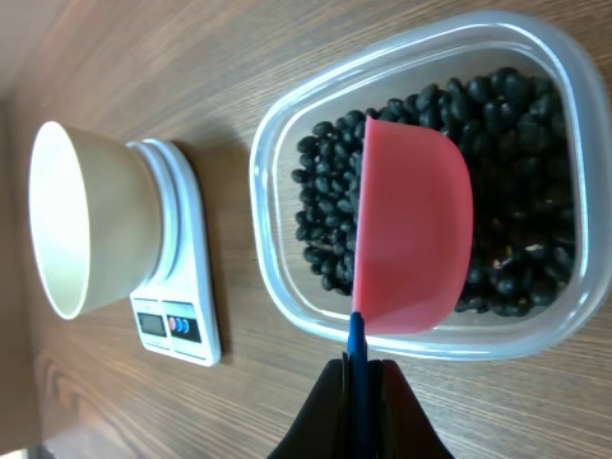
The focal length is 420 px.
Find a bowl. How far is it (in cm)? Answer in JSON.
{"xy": [94, 208], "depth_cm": 30.2}
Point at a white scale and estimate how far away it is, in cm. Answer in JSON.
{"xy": [171, 300], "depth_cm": 39.9}
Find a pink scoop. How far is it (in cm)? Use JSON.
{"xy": [412, 291], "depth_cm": 11.3}
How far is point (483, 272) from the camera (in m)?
0.155
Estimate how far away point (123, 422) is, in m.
0.583
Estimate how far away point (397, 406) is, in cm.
7.0
